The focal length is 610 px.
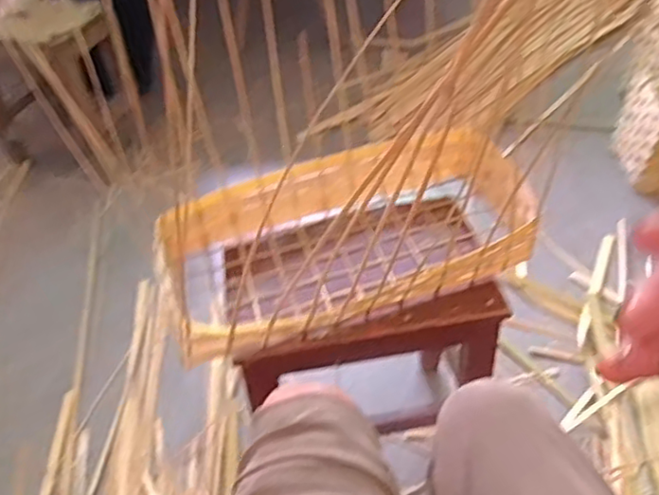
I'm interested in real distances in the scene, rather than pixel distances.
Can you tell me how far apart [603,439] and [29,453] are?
0.926m

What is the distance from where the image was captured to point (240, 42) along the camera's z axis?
6.993 ft

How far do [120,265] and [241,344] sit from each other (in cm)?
71.3

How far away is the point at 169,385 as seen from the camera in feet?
3.563

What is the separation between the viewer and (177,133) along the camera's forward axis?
159.2 cm

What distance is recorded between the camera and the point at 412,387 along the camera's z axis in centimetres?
114.3

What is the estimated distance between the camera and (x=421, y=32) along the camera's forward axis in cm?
187.7

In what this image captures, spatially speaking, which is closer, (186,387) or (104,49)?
(186,387)

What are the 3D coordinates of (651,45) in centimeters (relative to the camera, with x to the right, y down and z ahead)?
(83.6, -52.2, 159.3)

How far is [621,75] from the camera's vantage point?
1678 millimetres

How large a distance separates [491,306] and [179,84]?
116.7 centimetres

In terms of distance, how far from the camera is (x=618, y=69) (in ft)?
5.518

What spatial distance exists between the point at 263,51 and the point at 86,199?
107.6cm

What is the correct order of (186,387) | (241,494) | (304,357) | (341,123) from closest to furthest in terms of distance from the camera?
(241,494), (304,357), (186,387), (341,123)

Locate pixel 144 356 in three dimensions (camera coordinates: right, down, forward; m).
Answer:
(-0.340, 0.199, 1.128)

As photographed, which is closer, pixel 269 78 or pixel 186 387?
pixel 186 387

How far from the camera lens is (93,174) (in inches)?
56.73

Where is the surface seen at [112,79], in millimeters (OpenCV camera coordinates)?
(-512, -396, 1449)

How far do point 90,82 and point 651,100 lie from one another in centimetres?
125.4

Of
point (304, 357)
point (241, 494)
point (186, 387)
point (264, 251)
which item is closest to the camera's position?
point (241, 494)

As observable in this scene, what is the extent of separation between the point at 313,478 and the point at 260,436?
0.183ft

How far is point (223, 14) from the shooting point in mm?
2046

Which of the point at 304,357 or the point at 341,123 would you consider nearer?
the point at 304,357
